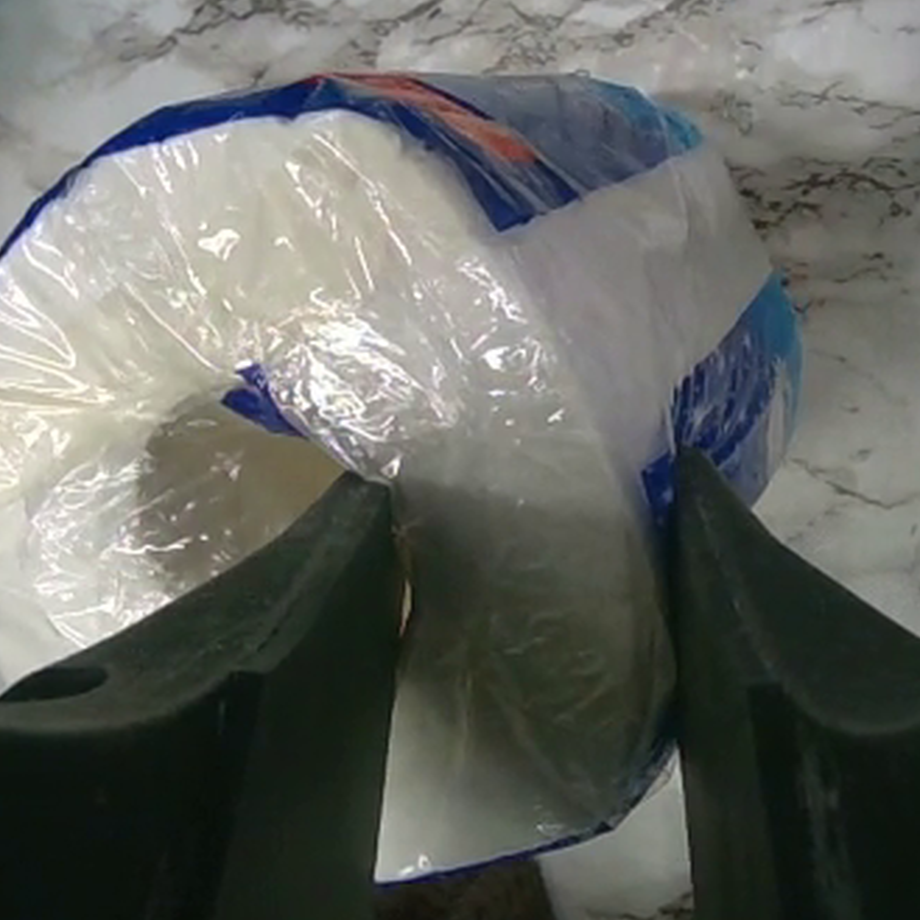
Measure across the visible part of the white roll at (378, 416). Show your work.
True size ≈ 8.7 cm
Endpoints: (19, 227), (655, 562)
Apparent size = √((655 - 19)² + (562 - 227)²) = 719 px
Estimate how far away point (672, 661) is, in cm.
12.3
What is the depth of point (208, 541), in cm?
14.4
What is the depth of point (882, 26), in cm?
23.1
